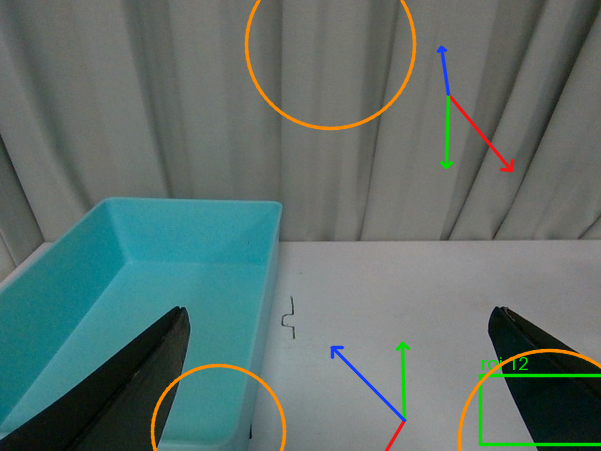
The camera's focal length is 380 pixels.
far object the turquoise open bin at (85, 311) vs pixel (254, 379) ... The turquoise open bin at (85, 311).
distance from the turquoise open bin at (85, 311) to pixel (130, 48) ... 31.8cm.
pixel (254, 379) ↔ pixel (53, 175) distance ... 41.8cm.
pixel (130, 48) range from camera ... 42.9cm.
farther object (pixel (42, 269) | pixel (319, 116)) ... Pixel (319, 116).
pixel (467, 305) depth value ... 48.3cm.
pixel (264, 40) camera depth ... 43.5cm.
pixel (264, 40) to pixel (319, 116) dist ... 10.9cm.
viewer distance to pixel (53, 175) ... 52.6cm.
